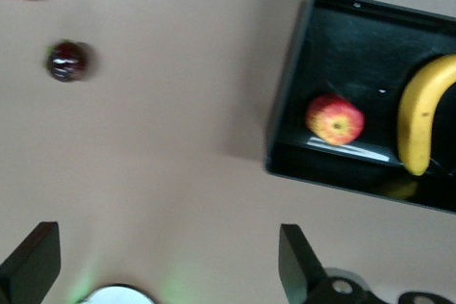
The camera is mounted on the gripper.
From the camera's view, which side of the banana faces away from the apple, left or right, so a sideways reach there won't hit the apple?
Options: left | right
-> right
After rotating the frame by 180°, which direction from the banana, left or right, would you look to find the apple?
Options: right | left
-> right
